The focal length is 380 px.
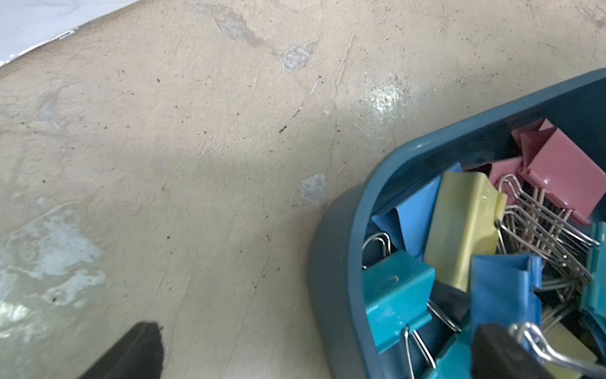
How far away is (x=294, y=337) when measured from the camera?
17.6cm

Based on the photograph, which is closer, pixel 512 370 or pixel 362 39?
pixel 512 370

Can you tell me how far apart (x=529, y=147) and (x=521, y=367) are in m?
0.183

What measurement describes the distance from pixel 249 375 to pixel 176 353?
0.030m

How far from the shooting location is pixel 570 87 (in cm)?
17.4

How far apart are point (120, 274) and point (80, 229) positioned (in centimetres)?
2.2

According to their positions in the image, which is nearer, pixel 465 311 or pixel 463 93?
pixel 465 311

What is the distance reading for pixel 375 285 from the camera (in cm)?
17.0

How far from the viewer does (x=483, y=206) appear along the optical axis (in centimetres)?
17.7

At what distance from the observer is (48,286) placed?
5.82 inches

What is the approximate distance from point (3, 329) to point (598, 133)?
1.020 feet

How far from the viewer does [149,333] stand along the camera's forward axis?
0.095 m

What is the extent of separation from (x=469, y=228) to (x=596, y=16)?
0.283 m

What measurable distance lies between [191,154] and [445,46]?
17.3 cm

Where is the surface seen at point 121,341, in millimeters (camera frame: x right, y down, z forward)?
(-38, 29, 88)

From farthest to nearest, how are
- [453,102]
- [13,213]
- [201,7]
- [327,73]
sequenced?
[453,102] → [327,73] → [201,7] → [13,213]

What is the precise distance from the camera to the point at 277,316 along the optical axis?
0.174 meters

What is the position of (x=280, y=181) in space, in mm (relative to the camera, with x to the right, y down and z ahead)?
(-10, -5, 183)

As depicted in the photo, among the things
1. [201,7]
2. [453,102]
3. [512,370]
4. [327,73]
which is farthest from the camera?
[453,102]

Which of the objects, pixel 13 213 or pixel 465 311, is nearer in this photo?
pixel 13 213

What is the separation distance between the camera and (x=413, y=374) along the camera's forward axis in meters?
0.190

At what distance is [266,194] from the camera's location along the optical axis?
17.9 centimetres

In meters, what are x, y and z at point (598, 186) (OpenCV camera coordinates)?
(0.177, -0.002, 0.217)
